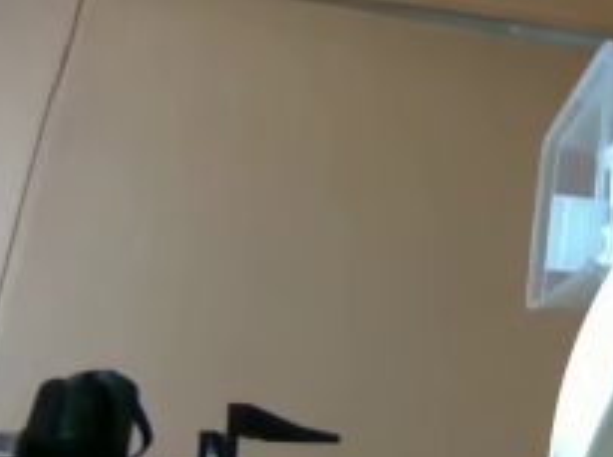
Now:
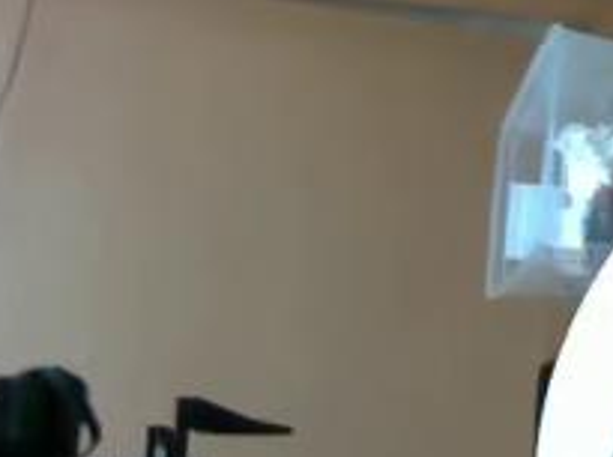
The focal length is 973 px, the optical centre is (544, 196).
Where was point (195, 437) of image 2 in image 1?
[245, 443]
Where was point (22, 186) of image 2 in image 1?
[69, 185]
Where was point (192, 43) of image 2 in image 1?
[239, 47]
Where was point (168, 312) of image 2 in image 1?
[209, 313]
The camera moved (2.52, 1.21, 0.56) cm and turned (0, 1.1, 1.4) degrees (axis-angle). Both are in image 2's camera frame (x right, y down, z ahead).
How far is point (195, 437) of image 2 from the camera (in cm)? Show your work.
In image 1: (245, 443)
Lens distortion: small
Corrected for the turn = (245, 443) rotated by (0, -1.1, -1.4) degrees = (231, 452)
Disparity in x = 231 - 195 = 36 px
Pixels from centre = 231 - 544 = -313 px
Depth = (focal length * move right - pixels from centre * move ahead) / disparity = (973 * 2.52 - (-313) * 0.56) / 36 = (2451.96 - (-175.28)) / 36 = 2627.24 / 36 = 73.0 cm
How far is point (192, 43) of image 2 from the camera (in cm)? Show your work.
In image 1: (239, 47)
Lens distortion: small
Corrected for the turn = (239, 47) rotated by (0, -1.1, -1.4) degrees = (215, 54)
Disparity in x = 215 - 192 = 23 px
Pixels from centre = 215 - 544 = -329 px
Depth = (focal length * move right - pixels from centre * move ahead) / disparity = (973 * 2.52 - (-329) * 0.56) / 23 = (2451.96 - (-184.24)) / 23 = 2636.2 / 23 = 114.6 cm
